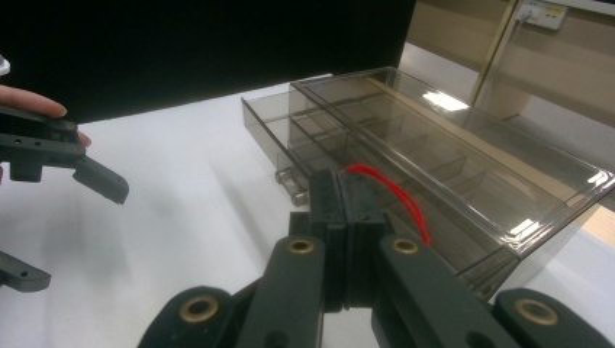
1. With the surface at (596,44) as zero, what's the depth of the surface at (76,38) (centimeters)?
-58.5 cm
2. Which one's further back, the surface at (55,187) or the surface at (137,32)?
the surface at (137,32)
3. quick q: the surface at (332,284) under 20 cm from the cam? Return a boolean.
true
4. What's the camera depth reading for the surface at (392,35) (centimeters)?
109.0 cm
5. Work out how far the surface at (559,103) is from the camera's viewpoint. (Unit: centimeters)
139.1 cm
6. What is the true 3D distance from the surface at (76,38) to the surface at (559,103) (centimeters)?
176.5 cm
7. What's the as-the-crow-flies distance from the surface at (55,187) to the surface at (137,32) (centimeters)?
51.4 cm
